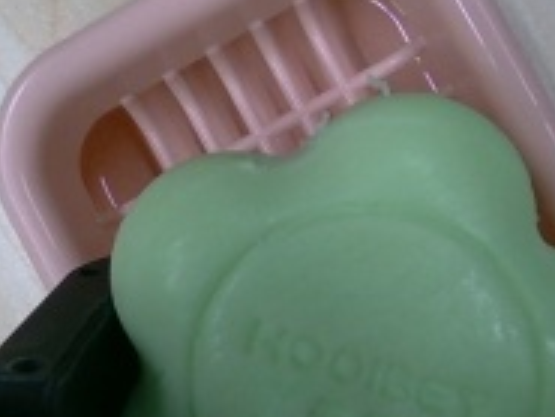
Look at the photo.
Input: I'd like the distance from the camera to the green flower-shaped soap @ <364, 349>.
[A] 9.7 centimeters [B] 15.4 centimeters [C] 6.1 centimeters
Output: C
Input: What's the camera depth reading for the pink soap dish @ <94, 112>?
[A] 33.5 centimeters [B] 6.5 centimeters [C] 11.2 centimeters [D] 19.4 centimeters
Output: C
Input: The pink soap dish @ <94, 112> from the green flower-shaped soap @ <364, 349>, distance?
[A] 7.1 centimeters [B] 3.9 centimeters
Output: A
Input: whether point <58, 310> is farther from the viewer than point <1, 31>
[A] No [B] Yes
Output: A
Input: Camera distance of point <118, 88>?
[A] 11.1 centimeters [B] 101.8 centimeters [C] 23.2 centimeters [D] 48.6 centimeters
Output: A
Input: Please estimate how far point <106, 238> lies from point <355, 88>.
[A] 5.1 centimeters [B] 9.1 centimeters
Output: A
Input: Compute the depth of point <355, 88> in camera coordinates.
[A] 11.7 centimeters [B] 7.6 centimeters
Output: A
